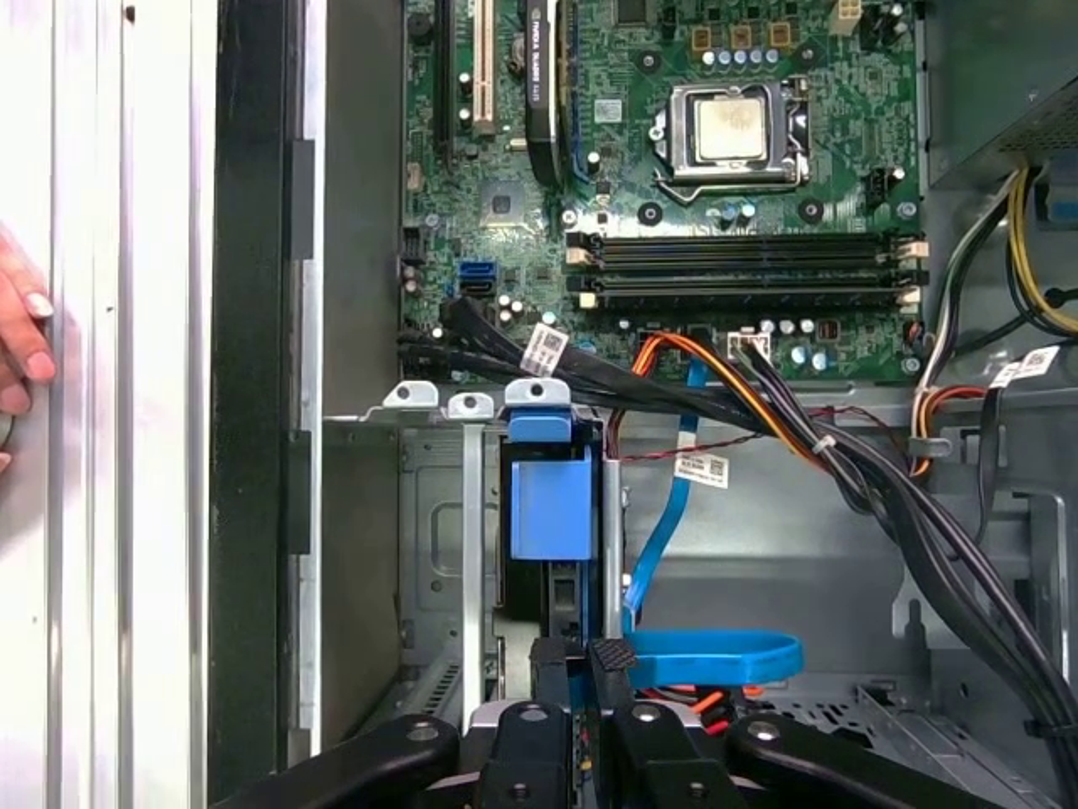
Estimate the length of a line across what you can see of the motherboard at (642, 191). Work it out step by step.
Physical span ≈ 24.4 cm
Edge pixels: (406, 191), (918, 191)
Apparent span = 918 − 406 = 512 px
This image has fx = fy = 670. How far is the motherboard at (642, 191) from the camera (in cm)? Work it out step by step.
Distance from the camera = focal length × physical span / apparent span = 670 × 24.4 / 512 = 31.9 cm
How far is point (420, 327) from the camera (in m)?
0.322
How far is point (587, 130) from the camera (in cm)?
32.4
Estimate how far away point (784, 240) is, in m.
0.307
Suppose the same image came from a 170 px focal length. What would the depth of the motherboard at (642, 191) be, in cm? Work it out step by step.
Distance from the camera = focal length × physical span / apparent span = 170 × 24.4 / 512 = 8.1 cm
